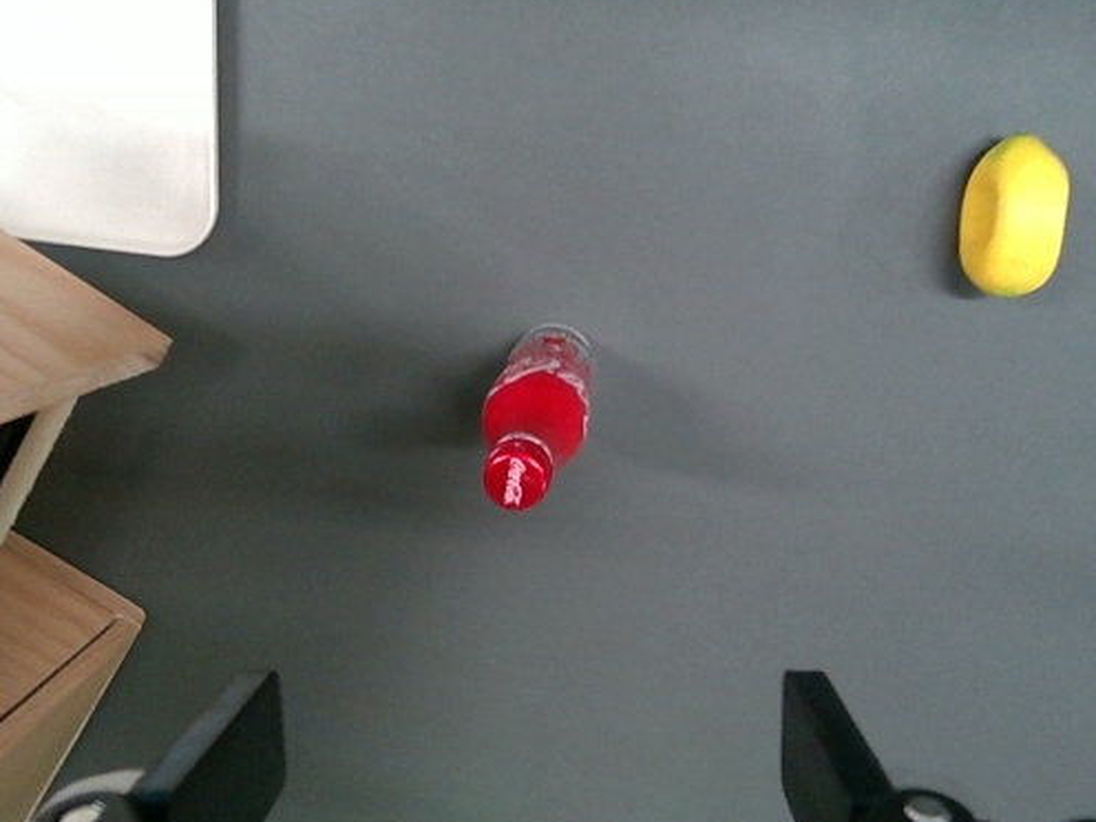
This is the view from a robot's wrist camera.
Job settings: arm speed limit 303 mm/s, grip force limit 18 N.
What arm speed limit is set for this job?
The arm speed limit is 303 mm/s.
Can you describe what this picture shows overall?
A red bottle with a red cap stands on a plain grey surface, with a yellow fruit-like object off to the upper right. Part of a flat white item with a rounded corner and some light wooden pieces show along the left side. Dark gripper fingers reach in from the bottom edge.
Looking at the picture, what's the actual width of the lemon at (1013, 217)?
5.4 centimeters
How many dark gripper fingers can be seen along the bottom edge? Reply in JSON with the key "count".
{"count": 2}
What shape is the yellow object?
A rounded, elongated oval
